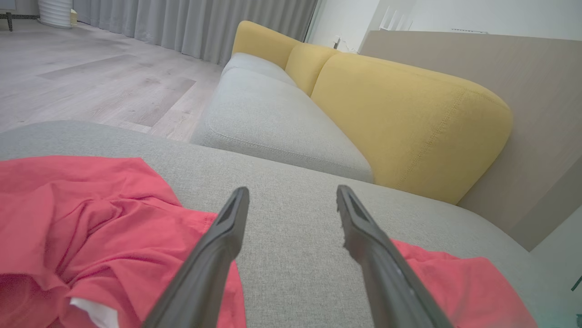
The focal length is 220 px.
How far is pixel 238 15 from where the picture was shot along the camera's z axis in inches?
119.53

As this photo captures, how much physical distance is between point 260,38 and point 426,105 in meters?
2.389

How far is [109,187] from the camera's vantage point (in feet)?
0.645

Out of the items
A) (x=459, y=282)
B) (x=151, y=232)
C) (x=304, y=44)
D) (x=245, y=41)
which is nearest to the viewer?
(x=151, y=232)

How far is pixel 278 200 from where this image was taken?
1.029 ft

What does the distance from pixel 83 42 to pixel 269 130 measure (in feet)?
8.553

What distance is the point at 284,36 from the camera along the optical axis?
254.6 cm

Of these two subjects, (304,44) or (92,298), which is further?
(304,44)

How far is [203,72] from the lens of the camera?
8.370 ft

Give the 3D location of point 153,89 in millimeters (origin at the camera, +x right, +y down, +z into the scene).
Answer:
(-984, -599, 1559)

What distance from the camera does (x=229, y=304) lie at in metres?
0.168

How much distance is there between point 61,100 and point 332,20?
2.451 m

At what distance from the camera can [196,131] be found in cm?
60.1

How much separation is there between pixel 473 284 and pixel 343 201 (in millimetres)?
270

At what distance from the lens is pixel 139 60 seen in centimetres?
207.0

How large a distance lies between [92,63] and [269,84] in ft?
4.922

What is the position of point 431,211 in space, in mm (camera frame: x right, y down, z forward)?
(311, 82, 485)

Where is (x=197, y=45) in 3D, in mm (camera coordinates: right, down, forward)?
(-1328, -1823, 3110)

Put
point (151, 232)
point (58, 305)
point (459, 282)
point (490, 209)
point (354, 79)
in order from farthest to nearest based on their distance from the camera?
1. point (354, 79)
2. point (490, 209)
3. point (459, 282)
4. point (151, 232)
5. point (58, 305)

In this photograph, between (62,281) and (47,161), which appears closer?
(62,281)

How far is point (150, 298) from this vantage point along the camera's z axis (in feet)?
0.456

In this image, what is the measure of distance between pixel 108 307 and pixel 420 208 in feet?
1.714
